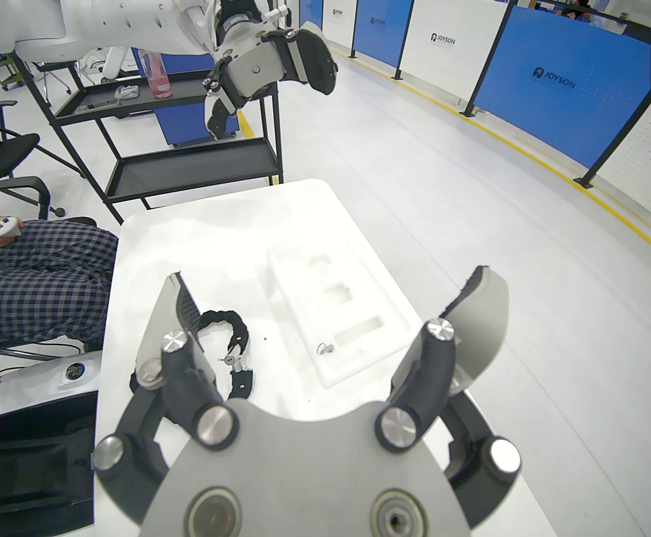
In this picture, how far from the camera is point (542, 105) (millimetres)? Estimated at 2153 millimetres.
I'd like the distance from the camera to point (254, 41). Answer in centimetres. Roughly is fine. 24 centimetres or so.
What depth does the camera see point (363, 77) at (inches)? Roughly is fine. It's roughly 138 inches from the lens.
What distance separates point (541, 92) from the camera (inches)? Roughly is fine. 83 inches, roughly.
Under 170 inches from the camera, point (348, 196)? Yep
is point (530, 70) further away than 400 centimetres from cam Nope
